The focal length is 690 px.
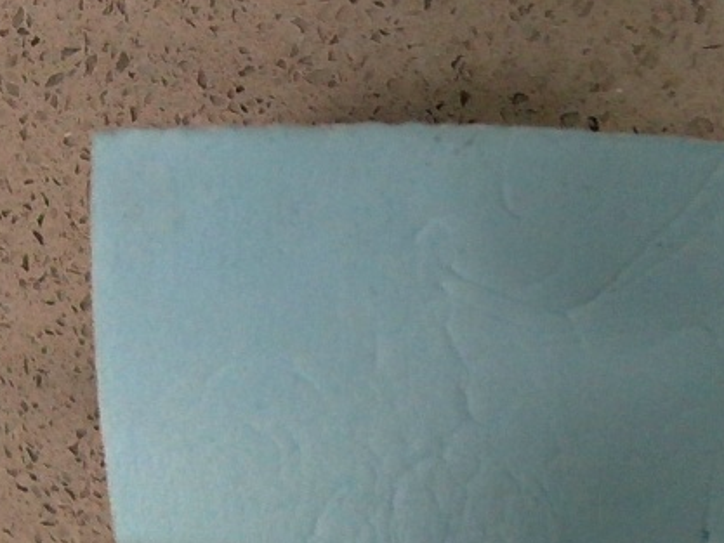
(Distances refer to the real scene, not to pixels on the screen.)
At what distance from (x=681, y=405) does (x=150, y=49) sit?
0.109m

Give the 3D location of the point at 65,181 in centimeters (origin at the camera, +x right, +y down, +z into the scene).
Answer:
(-5.7, -1.7, 13.1)

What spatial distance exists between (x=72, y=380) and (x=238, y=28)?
74 millimetres

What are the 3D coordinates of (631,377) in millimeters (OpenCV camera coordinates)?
(21, 9, 56)

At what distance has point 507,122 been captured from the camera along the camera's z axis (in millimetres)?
118

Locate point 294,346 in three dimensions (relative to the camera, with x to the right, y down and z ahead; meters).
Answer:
(-0.006, 0.006, 0.056)

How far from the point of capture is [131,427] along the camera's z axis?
0.192 ft

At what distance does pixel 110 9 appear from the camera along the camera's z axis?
128mm

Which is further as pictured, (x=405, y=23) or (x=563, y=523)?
(x=405, y=23)

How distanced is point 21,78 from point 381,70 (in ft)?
0.228

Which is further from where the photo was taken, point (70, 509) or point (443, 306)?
point (70, 509)

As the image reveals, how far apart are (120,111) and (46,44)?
20 mm

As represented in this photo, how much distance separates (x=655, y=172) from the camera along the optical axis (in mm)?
55

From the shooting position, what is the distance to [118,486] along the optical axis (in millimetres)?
59

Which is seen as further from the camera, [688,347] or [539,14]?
[539,14]

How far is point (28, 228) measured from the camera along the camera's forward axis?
0.133m

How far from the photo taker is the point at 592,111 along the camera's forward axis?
4.60 inches

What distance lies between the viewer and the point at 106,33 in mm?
128

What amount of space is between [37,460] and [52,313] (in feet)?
0.102

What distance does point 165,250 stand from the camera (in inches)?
2.25

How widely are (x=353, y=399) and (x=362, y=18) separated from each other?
0.278ft
